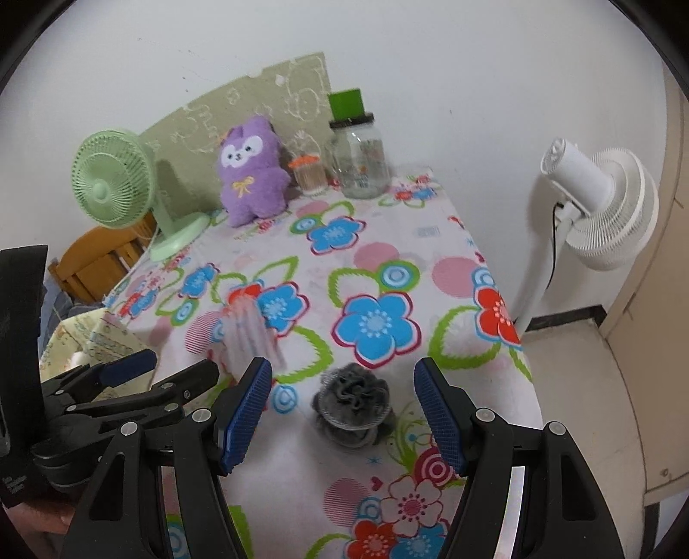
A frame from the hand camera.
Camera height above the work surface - 19 cm.
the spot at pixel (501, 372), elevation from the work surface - 0 cm.
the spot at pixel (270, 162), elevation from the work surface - 9 cm.
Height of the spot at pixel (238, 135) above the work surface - 16 cm.
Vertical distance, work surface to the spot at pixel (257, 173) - 8 cm.
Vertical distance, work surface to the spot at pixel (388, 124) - 10 cm.
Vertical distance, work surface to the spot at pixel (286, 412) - 0 cm.
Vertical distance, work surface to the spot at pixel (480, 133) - 7 cm.
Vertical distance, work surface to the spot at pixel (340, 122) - 14 cm.
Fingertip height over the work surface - 8 cm.
